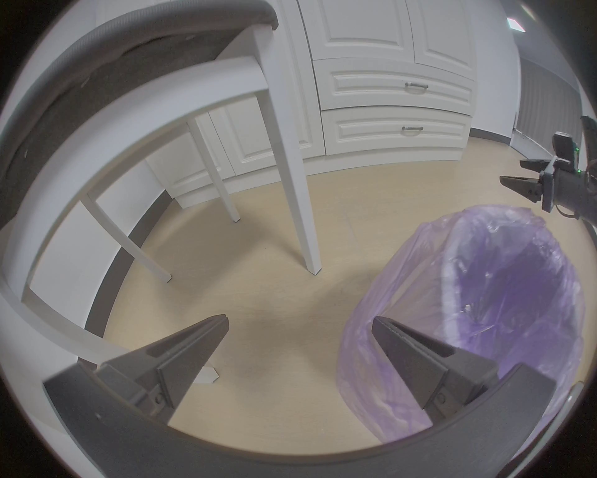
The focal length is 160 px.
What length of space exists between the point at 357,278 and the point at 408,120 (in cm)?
68.2

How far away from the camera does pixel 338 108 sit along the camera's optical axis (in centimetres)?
47.9

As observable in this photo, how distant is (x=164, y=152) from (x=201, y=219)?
1.167ft

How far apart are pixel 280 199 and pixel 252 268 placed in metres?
0.31

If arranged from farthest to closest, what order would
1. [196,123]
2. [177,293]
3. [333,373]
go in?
[177,293]
[196,123]
[333,373]

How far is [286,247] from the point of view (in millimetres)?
448

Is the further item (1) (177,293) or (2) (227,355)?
(1) (177,293)

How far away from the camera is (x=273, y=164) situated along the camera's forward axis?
2.112 feet

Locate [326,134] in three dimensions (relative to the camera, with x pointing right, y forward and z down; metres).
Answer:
(0.113, 0.557, -0.411)

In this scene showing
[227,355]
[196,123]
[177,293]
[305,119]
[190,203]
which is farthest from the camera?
[190,203]

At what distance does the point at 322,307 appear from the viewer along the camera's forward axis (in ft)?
1.05

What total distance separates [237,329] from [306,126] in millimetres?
683

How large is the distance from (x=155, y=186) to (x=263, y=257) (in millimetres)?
929

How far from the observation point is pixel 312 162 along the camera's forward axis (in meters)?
0.66

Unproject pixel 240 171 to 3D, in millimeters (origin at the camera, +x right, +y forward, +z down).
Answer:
(-250, 649, -300)

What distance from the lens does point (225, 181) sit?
27.00 inches

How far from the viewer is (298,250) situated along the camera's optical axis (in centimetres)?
43.4

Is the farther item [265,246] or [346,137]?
[346,137]

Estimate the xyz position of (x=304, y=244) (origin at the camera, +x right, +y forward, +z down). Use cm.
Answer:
(1.2, 30.0, 0.9)

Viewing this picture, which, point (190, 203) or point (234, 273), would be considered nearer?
point (234, 273)

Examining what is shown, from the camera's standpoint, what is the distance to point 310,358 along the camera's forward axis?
10.07 inches

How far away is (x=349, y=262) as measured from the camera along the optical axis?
0.38 metres

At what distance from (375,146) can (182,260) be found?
2.923 feet
